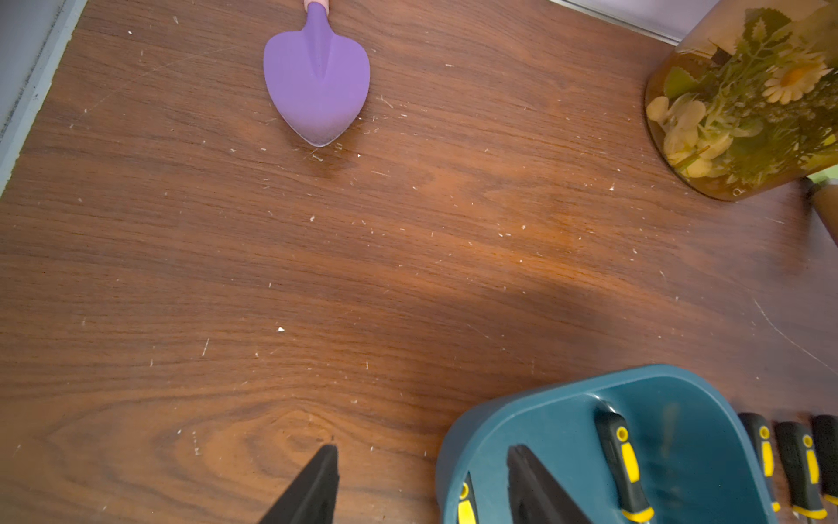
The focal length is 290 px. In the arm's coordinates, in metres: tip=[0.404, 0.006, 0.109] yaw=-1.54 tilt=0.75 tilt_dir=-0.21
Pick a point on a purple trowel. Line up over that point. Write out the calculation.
Purple trowel: at (315, 62)
Where the gripper would land: (388, 410)
Offset right in the image ≈ -0.058 m
Offset up in the image ≈ 0.224 m
Image right, in the arm's axes = (cos(yaw), sin(yaw)) = (cos(-1.54), sin(-1.54)) = (0.031, -1.000)
Image up, in the arm's axes = (-sin(yaw), cos(yaw)) = (1.000, 0.031)
Move = offset right * image right + offset up * image up = -0.058 * (0.031, -1.000) + 0.224 * (1.000, 0.031) = (0.222, 0.065) m
Goal = tip + move = (0.404, 0.006) + (0.222, 0.065) = (0.626, 0.071) m
Length of the move = sqrt(0.222^2 + 0.065^2) = 0.231 m
Lined up before the move (within 0.02 m)? 0.231 >= 0.02, so no
